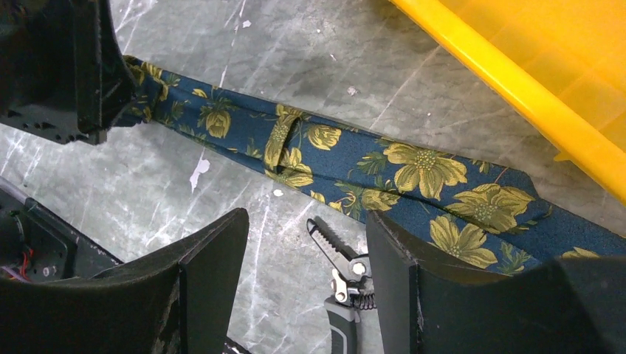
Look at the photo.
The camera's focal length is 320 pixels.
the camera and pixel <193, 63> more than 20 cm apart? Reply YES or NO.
YES
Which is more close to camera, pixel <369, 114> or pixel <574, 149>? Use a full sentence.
Of pixel <369, 114> and pixel <574, 149>, nearest the camera position is pixel <574, 149>.
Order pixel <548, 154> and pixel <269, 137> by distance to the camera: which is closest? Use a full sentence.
Depth-wise, of pixel <548, 154> and pixel <269, 137>, the nearer is pixel <548, 154>.
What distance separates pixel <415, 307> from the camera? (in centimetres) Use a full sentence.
Pixel <415, 307> sits 7.4 cm from the camera.
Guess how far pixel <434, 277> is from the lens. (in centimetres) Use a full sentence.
The camera is separated from pixel <434, 277> by 6.6 cm.
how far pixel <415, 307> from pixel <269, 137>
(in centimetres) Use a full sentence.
Taking depth into account, pixel <415, 307> and pixel <269, 137> are 18.0 cm apart.
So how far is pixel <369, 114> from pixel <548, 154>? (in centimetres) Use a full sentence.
distance from pixel <369, 114> to pixel <548, 154> is roughly 10.8 cm
